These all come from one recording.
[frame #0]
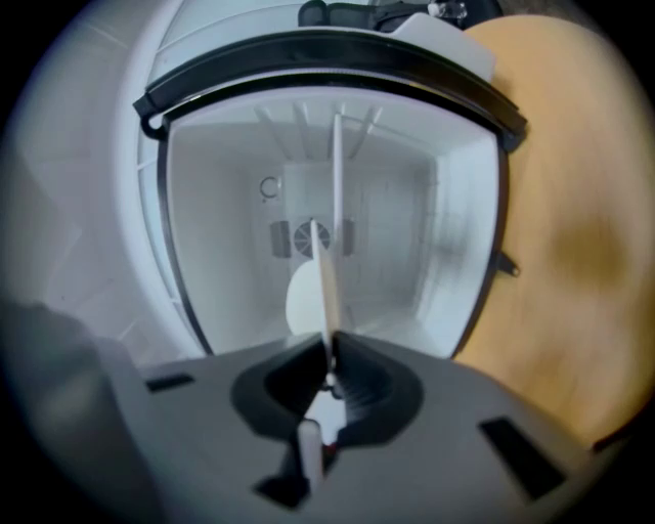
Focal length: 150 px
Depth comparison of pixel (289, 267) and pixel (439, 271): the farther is pixel (289, 267).
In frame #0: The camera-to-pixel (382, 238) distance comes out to 35.1 centimeters.
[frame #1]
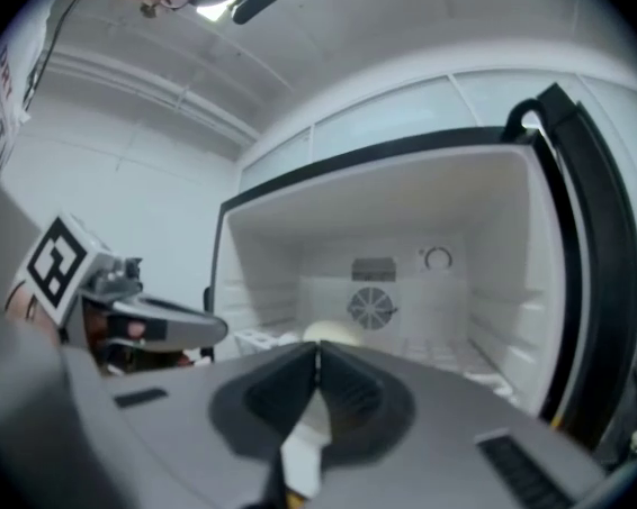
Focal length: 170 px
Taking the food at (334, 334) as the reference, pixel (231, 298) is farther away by 6.4 centimeters.
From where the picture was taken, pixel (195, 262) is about 151.3 centimeters away.
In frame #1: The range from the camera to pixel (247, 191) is 22.4 centimeters.
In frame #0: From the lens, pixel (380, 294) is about 39.4 centimeters away.
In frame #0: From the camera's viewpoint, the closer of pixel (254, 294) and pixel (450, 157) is pixel (450, 157).
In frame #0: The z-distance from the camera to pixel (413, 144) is 18.9 centimeters.
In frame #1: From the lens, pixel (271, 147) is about 154.9 centimeters away.
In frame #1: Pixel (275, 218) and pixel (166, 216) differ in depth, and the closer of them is pixel (275, 218).
